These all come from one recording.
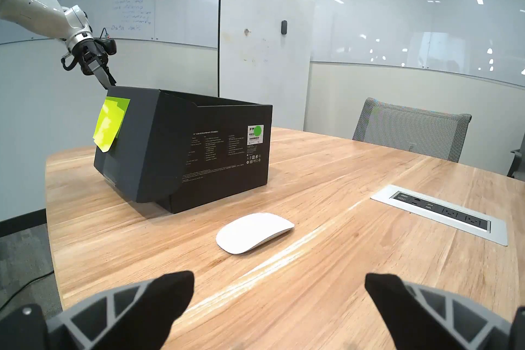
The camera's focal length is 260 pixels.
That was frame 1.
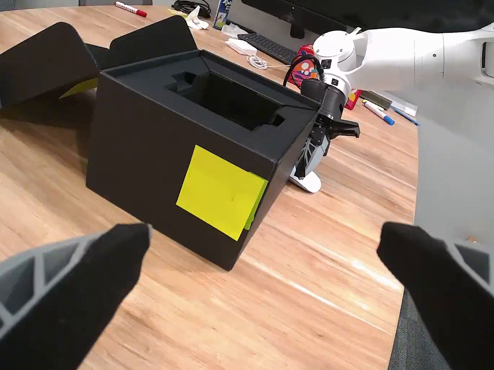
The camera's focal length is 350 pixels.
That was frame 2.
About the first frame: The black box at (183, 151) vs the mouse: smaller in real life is the mouse.
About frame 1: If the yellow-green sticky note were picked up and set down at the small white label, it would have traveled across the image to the right.
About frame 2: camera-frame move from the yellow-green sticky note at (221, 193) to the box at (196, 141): 2.4 cm to the left, 5.2 cm up and 0.9 cm back
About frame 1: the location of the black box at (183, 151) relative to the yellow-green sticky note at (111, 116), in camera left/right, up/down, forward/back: 14.6 cm to the right, 7.3 cm down and 4.4 cm back
